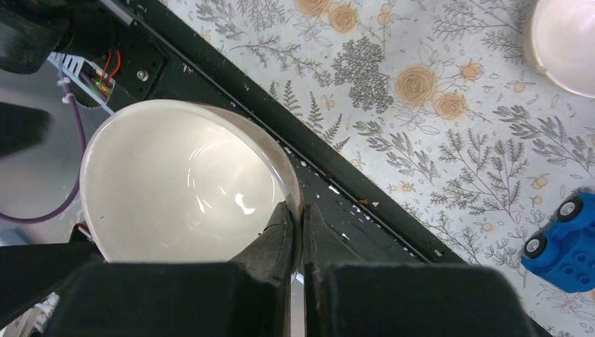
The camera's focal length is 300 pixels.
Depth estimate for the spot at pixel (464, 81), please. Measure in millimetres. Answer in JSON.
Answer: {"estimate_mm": 308}
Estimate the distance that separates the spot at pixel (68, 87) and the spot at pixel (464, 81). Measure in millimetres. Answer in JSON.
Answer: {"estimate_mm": 518}
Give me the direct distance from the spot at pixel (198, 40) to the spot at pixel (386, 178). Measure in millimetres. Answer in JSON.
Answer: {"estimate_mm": 287}
